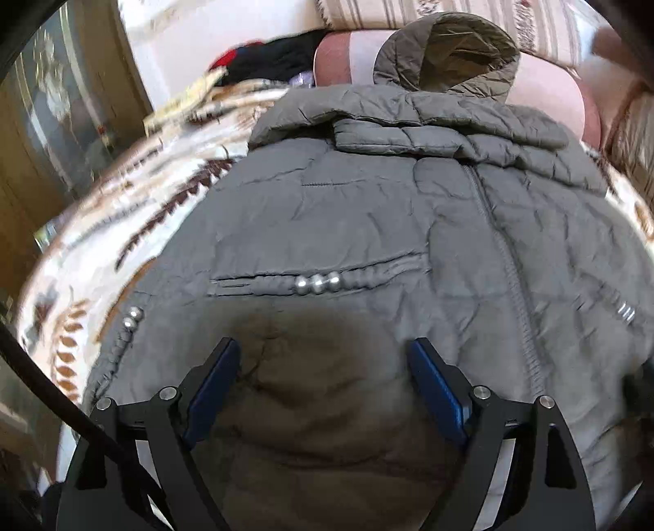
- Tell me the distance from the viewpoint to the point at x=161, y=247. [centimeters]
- Around 22.7 cm.
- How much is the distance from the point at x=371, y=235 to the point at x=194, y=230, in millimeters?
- Around 149 mm.
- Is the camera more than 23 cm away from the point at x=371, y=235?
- no
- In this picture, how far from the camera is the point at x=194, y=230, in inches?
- Roughly 7.8 in from the viewpoint.
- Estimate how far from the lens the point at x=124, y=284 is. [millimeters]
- Maybe 202 mm.
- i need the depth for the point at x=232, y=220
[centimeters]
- 19.7 cm from the camera.
